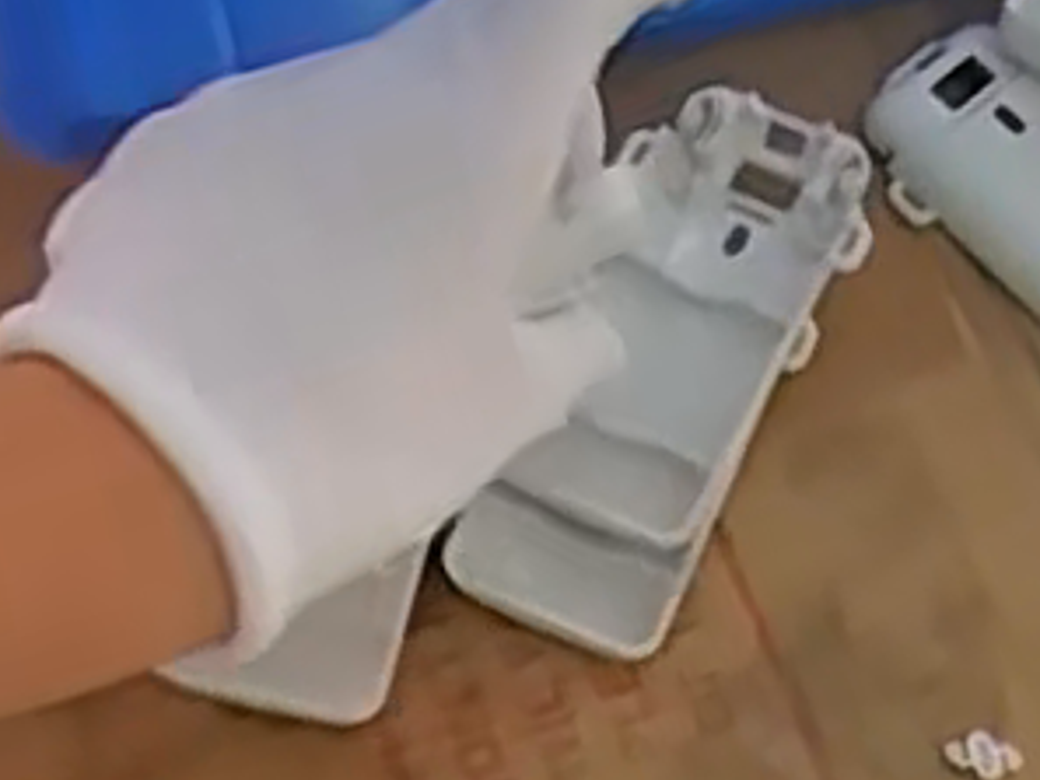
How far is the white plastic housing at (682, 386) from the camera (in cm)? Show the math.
Edge pixels: (781, 108), (547, 634)
True span ~ 11.5 cm
Span in pixels = sqrt((781 - 547)**2 + (634 - 108)**2) = 576 px
Focal length ~ 2130 px
Distance = focal length * true span / span in pixels = 2130 * 11.5 / 576 = 42.5 cm
